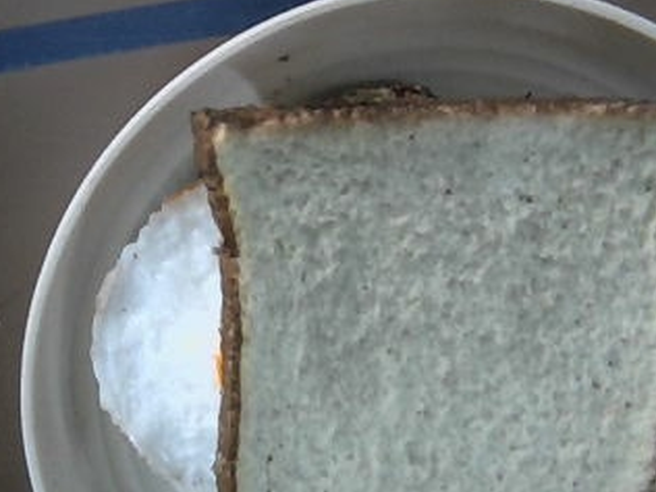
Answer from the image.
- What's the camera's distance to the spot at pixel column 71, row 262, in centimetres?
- I'd say 22.0 cm.
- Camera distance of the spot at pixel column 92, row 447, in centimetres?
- Depth: 23.8 cm.
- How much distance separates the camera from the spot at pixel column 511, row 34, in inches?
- It's 8.6 in away.
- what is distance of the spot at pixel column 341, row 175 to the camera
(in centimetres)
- Looks like 19.5 cm.
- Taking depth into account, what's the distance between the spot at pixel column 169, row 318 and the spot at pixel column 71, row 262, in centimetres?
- 2.6 cm or so.
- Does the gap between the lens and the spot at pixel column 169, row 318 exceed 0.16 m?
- yes
